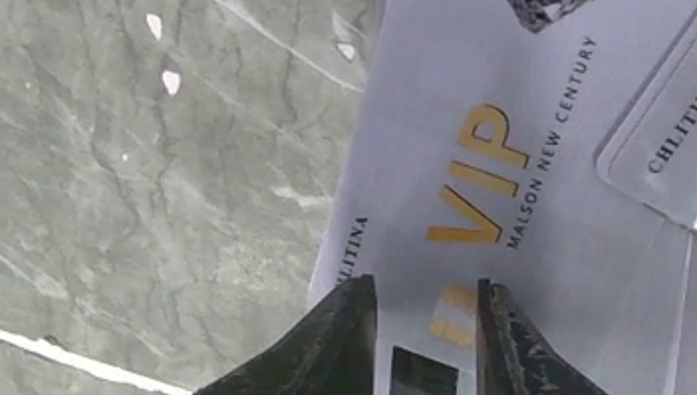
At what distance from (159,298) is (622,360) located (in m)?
0.096

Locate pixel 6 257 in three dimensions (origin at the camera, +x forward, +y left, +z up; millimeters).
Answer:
(194, 72, -13)

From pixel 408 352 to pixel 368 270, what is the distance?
18mm

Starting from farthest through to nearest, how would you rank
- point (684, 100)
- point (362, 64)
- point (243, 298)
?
point (243, 298), point (362, 64), point (684, 100)

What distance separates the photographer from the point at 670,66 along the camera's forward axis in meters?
0.125

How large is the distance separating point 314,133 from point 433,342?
0.146 ft

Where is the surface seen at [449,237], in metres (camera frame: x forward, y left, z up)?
(0.148, -0.018, -0.007)

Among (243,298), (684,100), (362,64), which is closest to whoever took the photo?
(684,100)

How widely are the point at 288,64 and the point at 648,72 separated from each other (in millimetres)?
65

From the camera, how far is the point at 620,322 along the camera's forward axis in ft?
0.474

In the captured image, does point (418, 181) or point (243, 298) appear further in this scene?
point (243, 298)

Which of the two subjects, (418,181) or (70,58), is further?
(70,58)

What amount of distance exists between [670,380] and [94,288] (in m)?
0.120

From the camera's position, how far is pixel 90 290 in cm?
19.1

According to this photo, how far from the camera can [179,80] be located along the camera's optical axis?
0.549 ft

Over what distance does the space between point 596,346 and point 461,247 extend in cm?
3.0

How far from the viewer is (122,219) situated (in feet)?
0.598

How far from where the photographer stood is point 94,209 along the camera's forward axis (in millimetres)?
183

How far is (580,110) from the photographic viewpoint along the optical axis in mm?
133

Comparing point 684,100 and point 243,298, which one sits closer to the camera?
point 684,100

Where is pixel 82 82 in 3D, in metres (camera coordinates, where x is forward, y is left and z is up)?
(0.173, 0.051, 0.022)

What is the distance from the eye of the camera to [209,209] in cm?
17.5

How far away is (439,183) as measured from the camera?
14.5 centimetres
